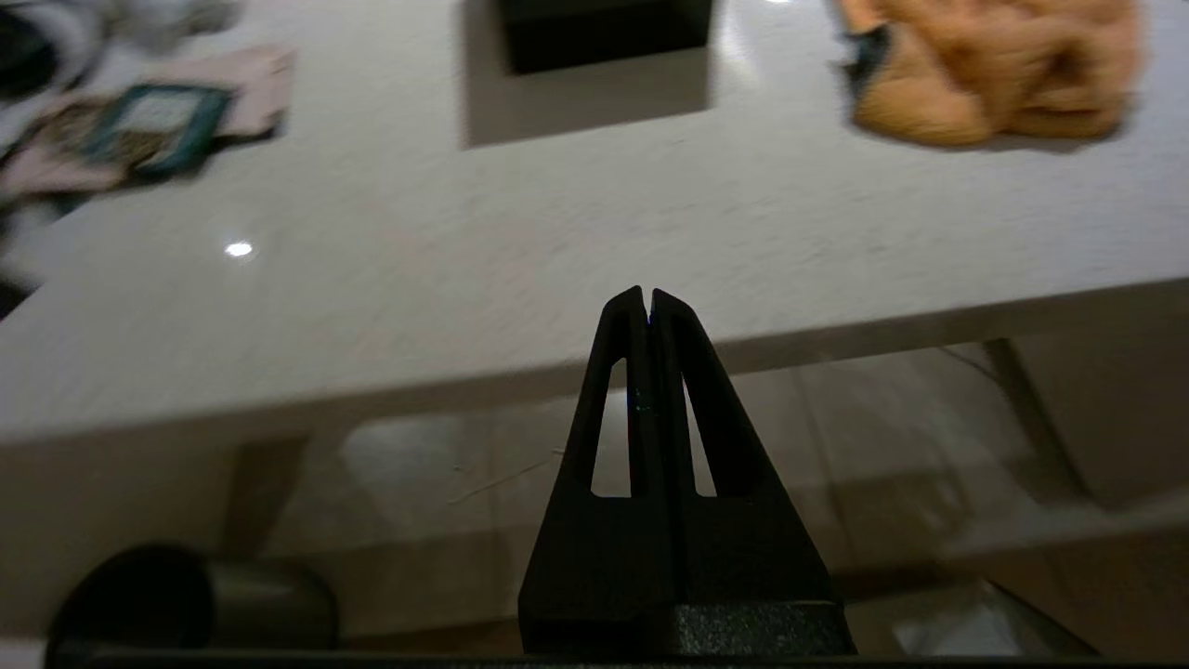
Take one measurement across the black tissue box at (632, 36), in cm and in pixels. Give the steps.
Physical span ≈ 12.0 cm
Endpoints: (504, 36), (707, 36)
Span in pixels = 707 - 504 = 203 px
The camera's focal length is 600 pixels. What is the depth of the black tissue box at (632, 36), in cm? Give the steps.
Distance from the camera = focal length * physical span / span in pixels = 600 * 12.0 / 203 = 35.5 cm
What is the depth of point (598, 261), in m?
0.29
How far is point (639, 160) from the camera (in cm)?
31.8
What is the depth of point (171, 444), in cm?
27.4
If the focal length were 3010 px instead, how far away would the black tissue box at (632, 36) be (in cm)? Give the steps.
Distance from the camera = focal length * physical span / span in pixels = 3010 * 12.0 / 203 = 177.9 cm
